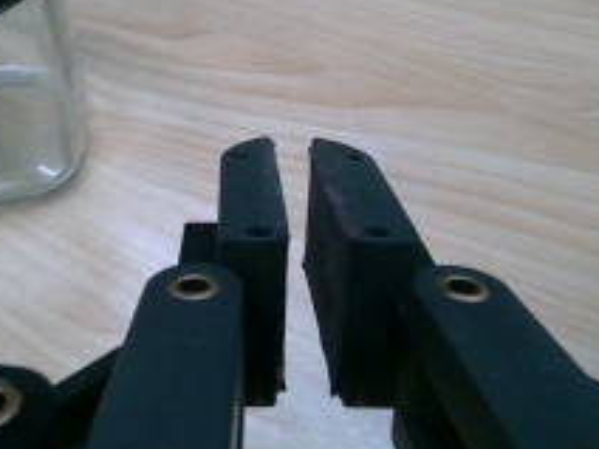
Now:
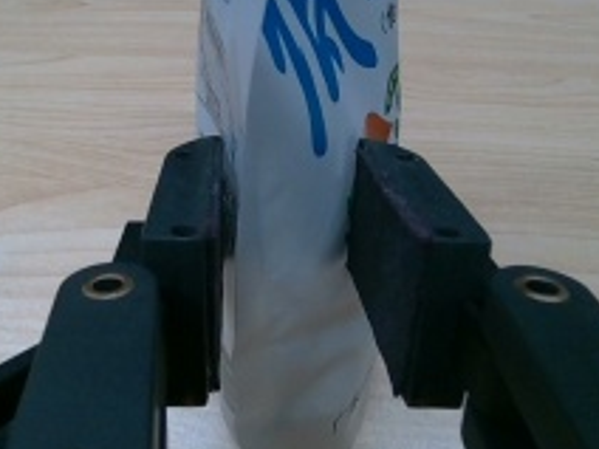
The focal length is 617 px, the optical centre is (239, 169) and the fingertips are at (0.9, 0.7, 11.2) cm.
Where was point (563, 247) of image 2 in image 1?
out of view
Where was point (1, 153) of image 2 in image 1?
[348, 49]
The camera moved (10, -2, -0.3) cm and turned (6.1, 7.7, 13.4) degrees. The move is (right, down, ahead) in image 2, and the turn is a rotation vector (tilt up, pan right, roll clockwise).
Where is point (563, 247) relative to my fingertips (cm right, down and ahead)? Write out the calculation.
Same point in image 1: out of view, so can't triangulate
Estimated depth: about 19.2 cm
Right of the camera = (x - centre x) * depth / focal length = (563 - 239) * 19.2 / 617 = 10.1 cm
Down from the camera = (y - centre y) * depth / focal length = (247 - 169) * 19.2 / 617 = 2.4 cm
From the fingertips = (right, down, depth) - fingertips = (10.1, 2.4, 19.2) - (0.9, 0.7, 11.2) = (9.2, 1.7, 8.0) cm
Between the fingers? no
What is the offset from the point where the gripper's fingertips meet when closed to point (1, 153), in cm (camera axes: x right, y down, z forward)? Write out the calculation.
Same point in image 1: (348, 49)
Lens distortion: small
Corrected for the turn = (348, 49) rotated by (-6.1, -7.7, -13.4) degrees = (241, 105)
Disparity in x = 241 - 1 = 240 px
Pixels from centre = 241 - 239 = 2 px
Depth = (focal length * move right - pixels from centre * move ahead) / disparity = (617 * 10 - 2 * (-0.3)) / 240 = (6170 - (-0.6)) / 240 = 6170.6 / 240 = 25.7 cm
Right of the camera = (x - centre x) * depth / focal length = (1 - 239) * 25.7 / 617 = -9.9 cm
Down from the camera = (y - centre y) * depth / focal length = (153 - 169) * 25.7 / 617 = -0.7 cm
From the fingertips = (right, down, depth) - fingertips = (-9.9, -0.7, 25.7) - (0.9, 0.7, 11.2) = (-10.8, -1.4, 14.5) cm
Between the fingers? no
